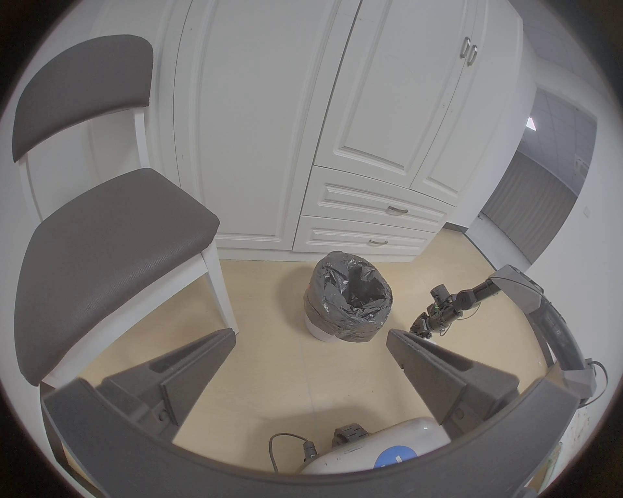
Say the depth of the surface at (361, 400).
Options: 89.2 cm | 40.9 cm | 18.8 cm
40.9 cm

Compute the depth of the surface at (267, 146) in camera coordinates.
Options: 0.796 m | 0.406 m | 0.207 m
0.406 m

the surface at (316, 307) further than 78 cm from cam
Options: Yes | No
No

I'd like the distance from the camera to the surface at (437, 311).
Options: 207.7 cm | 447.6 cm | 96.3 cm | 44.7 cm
44.7 cm

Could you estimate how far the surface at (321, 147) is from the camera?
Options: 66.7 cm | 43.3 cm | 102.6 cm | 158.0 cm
43.3 cm

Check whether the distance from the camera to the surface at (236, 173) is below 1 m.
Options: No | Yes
Yes

